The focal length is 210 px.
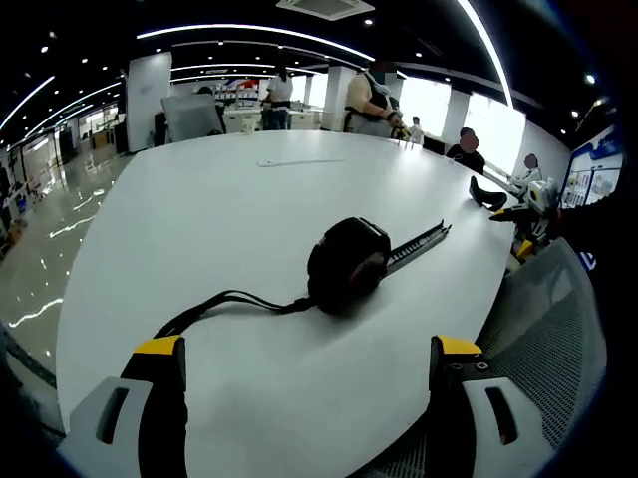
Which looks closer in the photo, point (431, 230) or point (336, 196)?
point (431, 230)

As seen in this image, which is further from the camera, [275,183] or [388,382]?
[275,183]

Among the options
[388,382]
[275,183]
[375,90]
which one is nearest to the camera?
[388,382]

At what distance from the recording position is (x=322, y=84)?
5130 mm

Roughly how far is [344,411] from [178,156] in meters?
0.81

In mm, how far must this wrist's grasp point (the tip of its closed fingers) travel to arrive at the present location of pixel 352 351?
84

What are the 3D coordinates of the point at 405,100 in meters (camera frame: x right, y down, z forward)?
(2.530, -3.983, 4.519)

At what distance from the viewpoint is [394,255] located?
0.28 meters

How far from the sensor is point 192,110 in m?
0.89

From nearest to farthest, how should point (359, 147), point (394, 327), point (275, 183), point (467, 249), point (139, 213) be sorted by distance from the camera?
point (394, 327)
point (139, 213)
point (467, 249)
point (275, 183)
point (359, 147)

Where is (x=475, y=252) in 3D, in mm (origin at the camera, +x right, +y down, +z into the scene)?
(328, 21, 341)

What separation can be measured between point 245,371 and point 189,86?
6.63 metres

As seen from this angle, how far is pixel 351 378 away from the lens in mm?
156

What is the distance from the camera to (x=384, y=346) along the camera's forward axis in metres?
0.18

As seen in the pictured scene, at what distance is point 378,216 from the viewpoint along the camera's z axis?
388mm

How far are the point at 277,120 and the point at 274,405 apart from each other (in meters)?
3.28

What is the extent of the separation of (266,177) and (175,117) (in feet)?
2.79

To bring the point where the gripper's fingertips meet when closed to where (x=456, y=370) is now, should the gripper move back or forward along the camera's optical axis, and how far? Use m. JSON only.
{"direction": "back", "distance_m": 0.052}

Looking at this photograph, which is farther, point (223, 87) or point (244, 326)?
point (223, 87)

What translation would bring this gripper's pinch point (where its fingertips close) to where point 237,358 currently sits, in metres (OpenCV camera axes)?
(-0.071, 0.044, 0.042)

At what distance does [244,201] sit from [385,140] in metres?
1.36

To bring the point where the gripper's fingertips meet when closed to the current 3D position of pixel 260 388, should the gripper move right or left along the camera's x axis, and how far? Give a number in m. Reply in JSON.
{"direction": "left", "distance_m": 0.048}

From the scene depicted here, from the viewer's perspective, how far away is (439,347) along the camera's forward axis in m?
0.09

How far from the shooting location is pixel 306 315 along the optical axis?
0.673 ft

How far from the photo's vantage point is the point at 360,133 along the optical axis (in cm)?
145.0

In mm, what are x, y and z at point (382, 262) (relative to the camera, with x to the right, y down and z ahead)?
(69, 20, 208)

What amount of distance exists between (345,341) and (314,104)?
676.7cm
